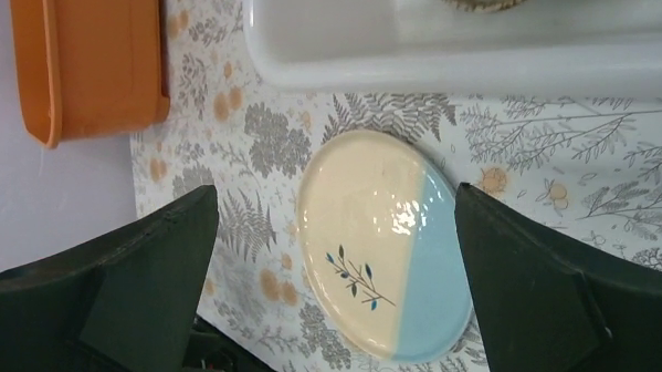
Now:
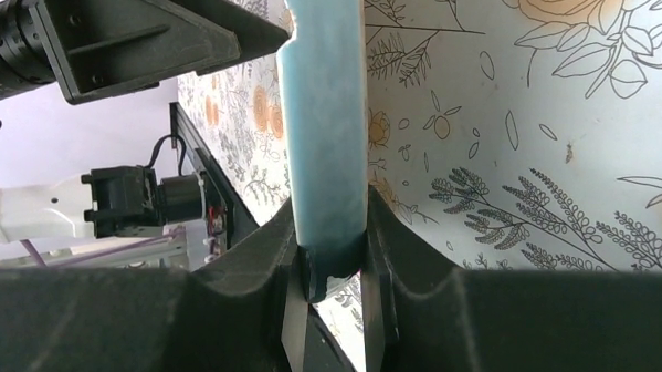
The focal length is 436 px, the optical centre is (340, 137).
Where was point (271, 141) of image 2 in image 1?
[284, 307]
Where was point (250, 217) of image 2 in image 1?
[262, 366]
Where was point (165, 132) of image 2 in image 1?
hidden
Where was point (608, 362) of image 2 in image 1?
on the gripper
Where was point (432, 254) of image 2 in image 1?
on the gripper
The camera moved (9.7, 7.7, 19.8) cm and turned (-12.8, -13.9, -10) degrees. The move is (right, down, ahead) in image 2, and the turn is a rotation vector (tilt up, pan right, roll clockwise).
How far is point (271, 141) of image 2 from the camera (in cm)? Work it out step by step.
Same point in image 1: (284, 307)
Lens distortion: small
Corrected for the turn = (284, 307) rotated by (12.8, 13.9, 10) degrees = (372, 199)
Disparity in x = 372 - 271 = 101 px
Pixels from centre = 372 - 340 = 32 px
Depth = (focal length · move right - pixels from centre · move ahead) / disparity = (436 · 9.7 - 32 · 19.8) / 101 = (4229.2 - 633.6) / 101 = 3595.6 / 101 = 35.6 cm
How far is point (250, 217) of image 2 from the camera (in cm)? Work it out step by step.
Same point in image 1: (262, 366)
Lens distortion: small
Corrected for the turn = (262, 366) rotated by (12.8, 13.9, 10) degrees = (344, 244)
Disparity in x = 344 - 250 = 94 px
Pixels from centre = 344 - 340 = 4 px
Depth = (focal length · move right - pixels from centre · move ahead) / disparity = (436 · 9.7 - 4 · 19.8) / 94 = (4229.2 - 79.2) / 94 = 4150 / 94 = 44.1 cm
